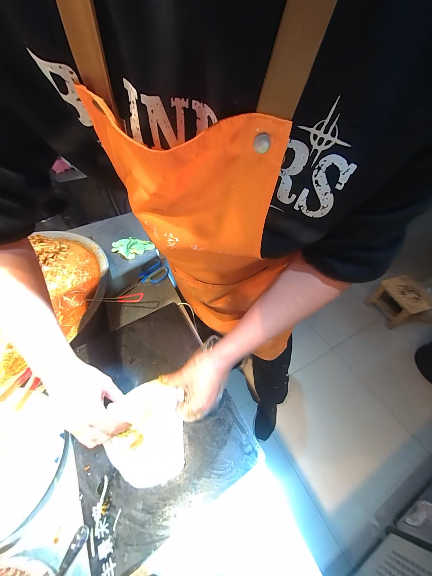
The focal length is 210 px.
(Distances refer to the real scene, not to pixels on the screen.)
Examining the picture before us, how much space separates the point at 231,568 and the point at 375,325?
157.1 centimetres

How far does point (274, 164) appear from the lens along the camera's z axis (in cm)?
19.1

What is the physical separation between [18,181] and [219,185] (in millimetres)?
237

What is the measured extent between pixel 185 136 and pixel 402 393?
5.402 ft

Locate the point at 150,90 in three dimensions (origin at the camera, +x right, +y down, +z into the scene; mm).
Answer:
(-56, -167, 176)

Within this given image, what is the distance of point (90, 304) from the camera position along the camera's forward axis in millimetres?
558

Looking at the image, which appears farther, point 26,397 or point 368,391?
point 368,391

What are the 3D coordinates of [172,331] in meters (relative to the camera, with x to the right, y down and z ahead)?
(-0.111, 0.110, 0.525)

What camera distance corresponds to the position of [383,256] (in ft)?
0.92

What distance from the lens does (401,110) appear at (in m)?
0.15

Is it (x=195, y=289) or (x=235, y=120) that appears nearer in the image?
(x=235, y=120)

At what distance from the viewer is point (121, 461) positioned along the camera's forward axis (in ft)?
1.22

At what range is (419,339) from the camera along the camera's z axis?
4.092 ft

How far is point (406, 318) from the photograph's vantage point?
4.368ft

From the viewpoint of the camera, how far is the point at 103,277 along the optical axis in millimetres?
612

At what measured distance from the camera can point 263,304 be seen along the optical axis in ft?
1.21

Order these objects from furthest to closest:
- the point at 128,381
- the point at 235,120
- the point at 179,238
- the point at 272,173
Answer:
the point at 128,381, the point at 179,238, the point at 272,173, the point at 235,120

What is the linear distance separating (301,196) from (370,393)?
4.704 feet

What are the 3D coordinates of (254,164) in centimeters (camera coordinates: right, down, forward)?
(3.6, -11.7, 19.7)

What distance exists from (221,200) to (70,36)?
170mm

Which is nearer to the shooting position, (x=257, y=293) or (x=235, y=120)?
(x=235, y=120)

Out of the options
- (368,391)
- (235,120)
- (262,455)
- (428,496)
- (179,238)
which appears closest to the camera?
(235,120)

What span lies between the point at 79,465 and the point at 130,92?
0.55 meters
